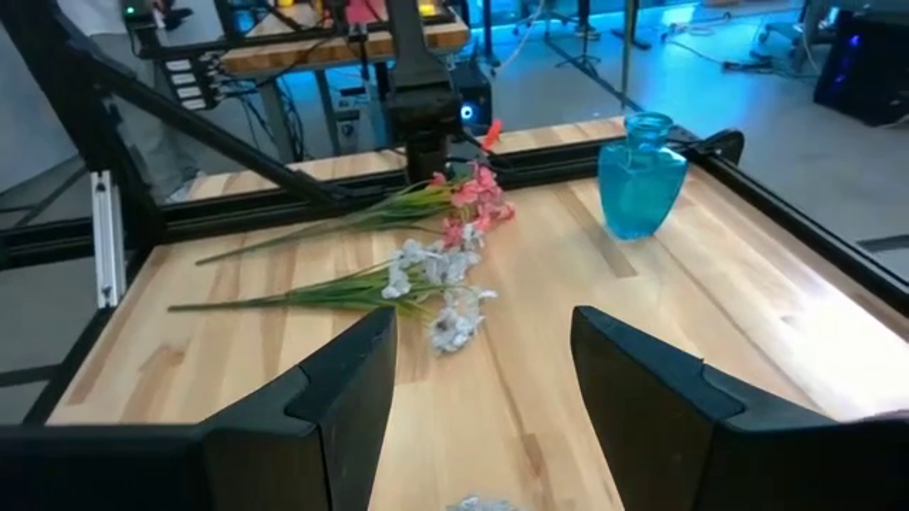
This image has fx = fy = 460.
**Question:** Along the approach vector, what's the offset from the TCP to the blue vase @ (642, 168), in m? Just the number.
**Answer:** 0.359

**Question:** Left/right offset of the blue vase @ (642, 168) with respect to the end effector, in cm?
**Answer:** right 17.8

